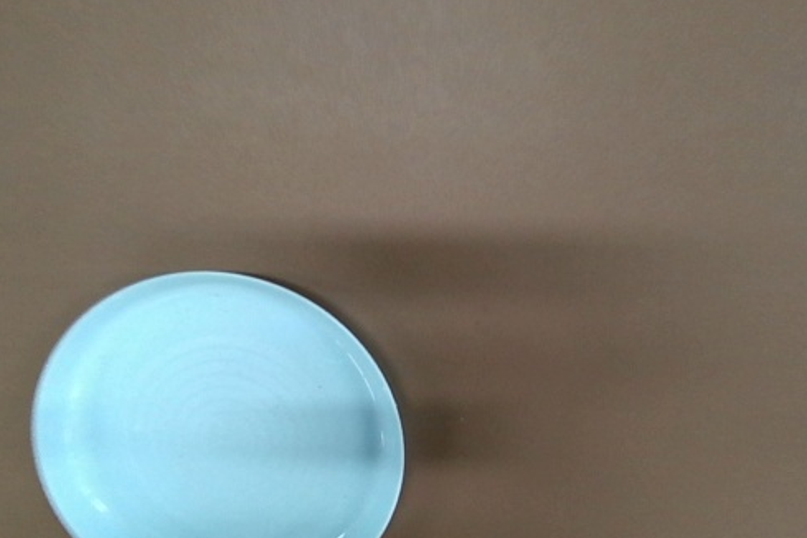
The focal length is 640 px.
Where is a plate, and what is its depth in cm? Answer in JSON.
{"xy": [217, 424], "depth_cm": 33.0}
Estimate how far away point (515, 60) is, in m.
0.283
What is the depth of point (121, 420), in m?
0.331
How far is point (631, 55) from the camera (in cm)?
28.1
